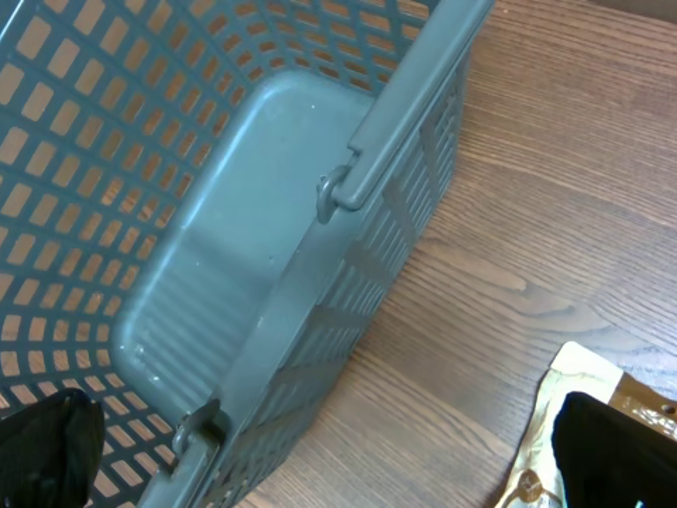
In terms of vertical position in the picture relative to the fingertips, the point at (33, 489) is further down.
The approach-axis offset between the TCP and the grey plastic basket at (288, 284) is 66 mm.
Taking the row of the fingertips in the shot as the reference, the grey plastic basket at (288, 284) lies above it.
